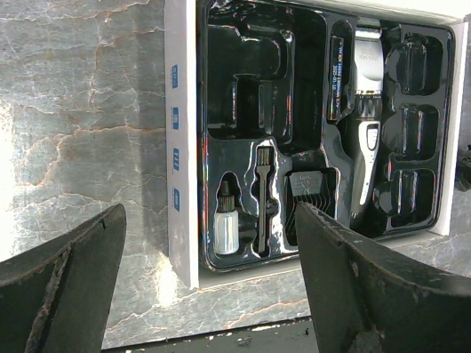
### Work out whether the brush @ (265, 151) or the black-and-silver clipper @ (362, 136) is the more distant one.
black-and-silver clipper

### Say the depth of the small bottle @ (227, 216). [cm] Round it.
25

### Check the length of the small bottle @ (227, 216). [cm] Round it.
5

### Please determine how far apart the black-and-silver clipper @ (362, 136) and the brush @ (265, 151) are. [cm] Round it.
10

